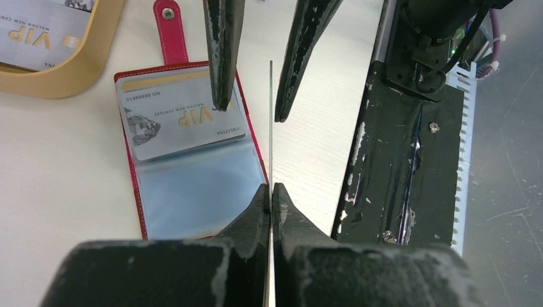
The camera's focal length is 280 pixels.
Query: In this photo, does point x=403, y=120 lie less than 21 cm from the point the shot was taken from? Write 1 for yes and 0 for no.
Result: 0
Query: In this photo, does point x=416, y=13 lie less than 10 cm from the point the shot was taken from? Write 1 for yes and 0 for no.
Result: 0
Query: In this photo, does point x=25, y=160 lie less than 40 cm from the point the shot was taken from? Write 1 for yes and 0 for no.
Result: 1
